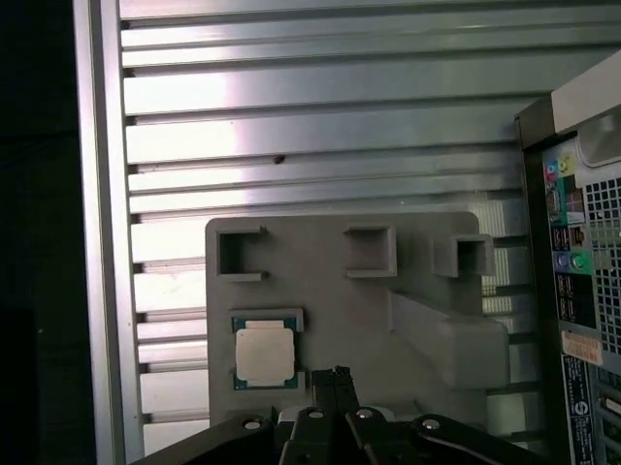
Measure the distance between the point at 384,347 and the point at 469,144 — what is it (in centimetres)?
17.9

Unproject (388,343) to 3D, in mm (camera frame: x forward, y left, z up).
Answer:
(303, -63, -84)

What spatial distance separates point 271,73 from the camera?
1.029ft

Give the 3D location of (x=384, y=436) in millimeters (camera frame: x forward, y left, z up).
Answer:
(99, -20, -52)

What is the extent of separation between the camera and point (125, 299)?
0.305 metres

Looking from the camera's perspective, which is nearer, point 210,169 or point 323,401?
point 323,401

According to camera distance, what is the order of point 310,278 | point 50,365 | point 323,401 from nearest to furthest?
1. point 323,401
2. point 310,278
3. point 50,365

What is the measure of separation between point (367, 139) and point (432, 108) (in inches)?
2.38

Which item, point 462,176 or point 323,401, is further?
point 462,176

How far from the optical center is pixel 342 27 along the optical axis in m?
0.316

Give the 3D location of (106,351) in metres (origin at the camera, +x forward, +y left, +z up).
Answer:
(0.303, 0.161, -0.091)

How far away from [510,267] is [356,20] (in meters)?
0.240

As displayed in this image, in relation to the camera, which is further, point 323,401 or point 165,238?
point 165,238

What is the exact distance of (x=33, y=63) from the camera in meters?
1.135

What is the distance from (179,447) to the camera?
0.307ft

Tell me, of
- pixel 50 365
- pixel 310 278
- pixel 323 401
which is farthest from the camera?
pixel 50 365

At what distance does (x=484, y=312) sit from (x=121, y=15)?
1.261ft

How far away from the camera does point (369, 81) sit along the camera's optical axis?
1.034 feet

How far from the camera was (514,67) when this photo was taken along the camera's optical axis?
31.8 cm

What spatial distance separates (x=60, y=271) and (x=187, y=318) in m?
1.046

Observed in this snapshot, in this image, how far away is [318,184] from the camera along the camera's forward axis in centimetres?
31.2

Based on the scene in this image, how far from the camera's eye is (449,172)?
0.315 meters

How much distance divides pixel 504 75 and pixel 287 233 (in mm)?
224
